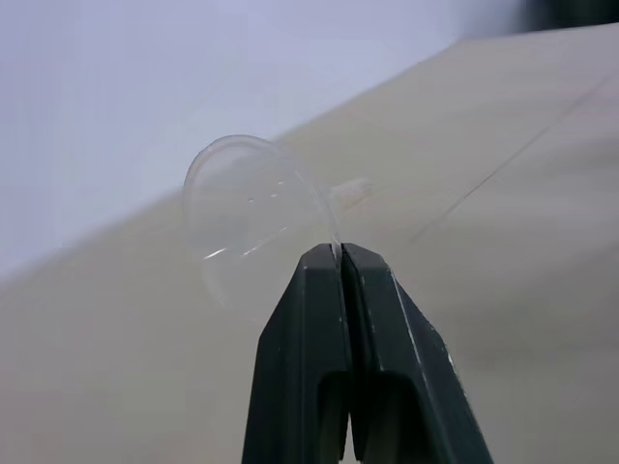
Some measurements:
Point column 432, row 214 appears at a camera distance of 33.4 centimetres.
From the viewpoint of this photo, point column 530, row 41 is 82.4 centimetres away.
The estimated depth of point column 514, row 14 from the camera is 88.4 centimetres.
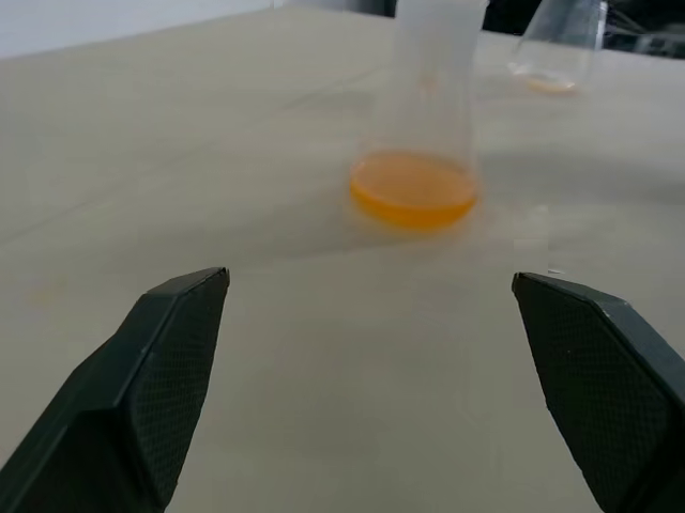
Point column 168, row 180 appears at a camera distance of 30.4 centimetres.
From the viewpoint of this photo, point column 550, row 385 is 8.3 centimetres away.
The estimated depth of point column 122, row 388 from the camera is 5.6 centimetres.
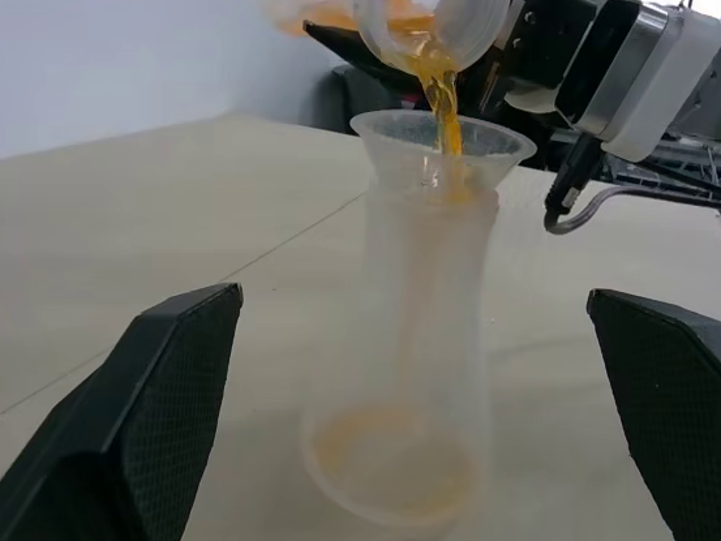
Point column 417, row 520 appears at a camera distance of 20.4 centimetres.
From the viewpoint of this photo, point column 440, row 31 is 16.7 centimetres away.
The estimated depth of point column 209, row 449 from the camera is 8.3 centimetres.
